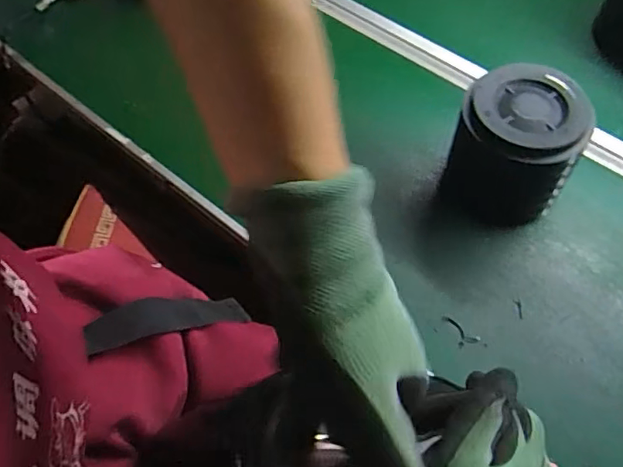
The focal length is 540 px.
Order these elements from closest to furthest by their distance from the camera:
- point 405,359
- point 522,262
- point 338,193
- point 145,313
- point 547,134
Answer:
1. point 338,193
2. point 405,359
3. point 145,313
4. point 547,134
5. point 522,262

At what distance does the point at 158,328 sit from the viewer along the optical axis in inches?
16.92

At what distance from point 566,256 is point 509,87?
18.9 cm

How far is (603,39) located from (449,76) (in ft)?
0.860

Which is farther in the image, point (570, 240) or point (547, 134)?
point (570, 240)

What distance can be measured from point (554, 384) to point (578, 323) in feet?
0.233

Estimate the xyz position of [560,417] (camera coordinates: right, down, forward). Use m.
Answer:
(0.230, 0.170, 0.501)

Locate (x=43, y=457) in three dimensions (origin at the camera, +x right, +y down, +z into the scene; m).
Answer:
(-0.120, 0.100, 0.243)

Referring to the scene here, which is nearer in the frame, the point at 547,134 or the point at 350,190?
the point at 350,190

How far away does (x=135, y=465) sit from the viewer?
37.5 cm

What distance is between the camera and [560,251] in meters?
0.582

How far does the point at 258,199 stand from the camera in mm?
192

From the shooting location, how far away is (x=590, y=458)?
1.594 ft

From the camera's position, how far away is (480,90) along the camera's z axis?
0.533 metres

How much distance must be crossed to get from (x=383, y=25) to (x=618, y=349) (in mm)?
491

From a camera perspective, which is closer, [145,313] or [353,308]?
[353,308]

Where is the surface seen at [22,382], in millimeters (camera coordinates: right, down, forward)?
(-123, 63, 231)

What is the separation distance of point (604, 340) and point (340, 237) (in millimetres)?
454

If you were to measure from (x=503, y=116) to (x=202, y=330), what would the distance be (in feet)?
1.142

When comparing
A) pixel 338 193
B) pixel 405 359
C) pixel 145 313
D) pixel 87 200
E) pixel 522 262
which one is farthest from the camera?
pixel 87 200

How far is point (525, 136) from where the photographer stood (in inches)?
19.75

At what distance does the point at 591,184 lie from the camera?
24.29 inches

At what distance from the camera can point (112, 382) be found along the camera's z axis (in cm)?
37.8
